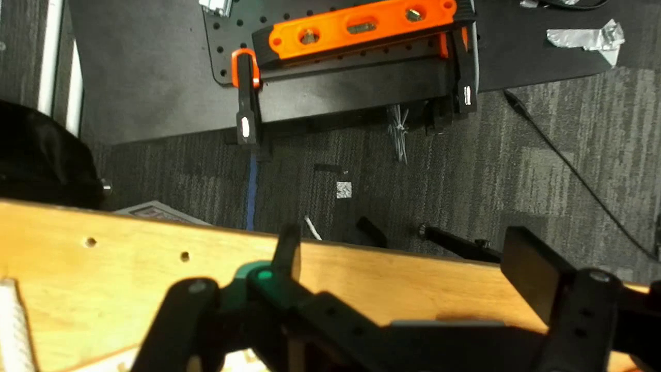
The distance between the lens and the surface at (473, 122) is 1.2 meters.
The distance between the lens and the surface at (93, 91) is 0.4 meters.
The distance between the lens and the surface at (510, 220) is 1.3 meters.
The distance between the lens and the surface at (64, 65) is 1.2 meters.
The distance between the lens and the surface at (277, 190) is 1.3 meters.
The distance between the lens and the surface at (151, 200) is 1.2 meters.
Going straight from the surface at (277, 190) to the surface at (64, 65) covers 0.8 meters.
The segment joining the surface at (549, 261) and the surface at (151, 200) has a length of 1.3 meters.
